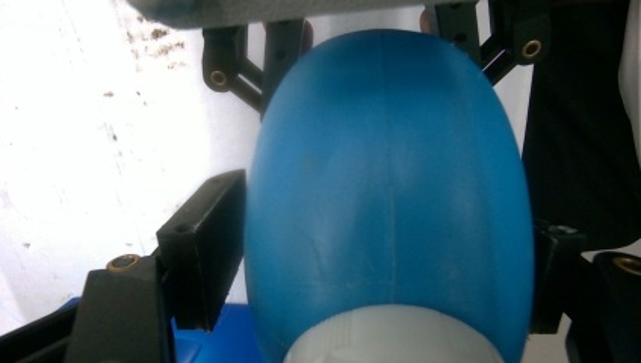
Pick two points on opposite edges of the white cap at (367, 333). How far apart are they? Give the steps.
True span ~ 3.2 cm
Endpoints: (303, 333), (479, 333)
Apparent span = 479 - 303 = 176 px
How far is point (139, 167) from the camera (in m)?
0.26
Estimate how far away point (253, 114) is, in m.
0.23
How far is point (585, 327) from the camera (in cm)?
6.7
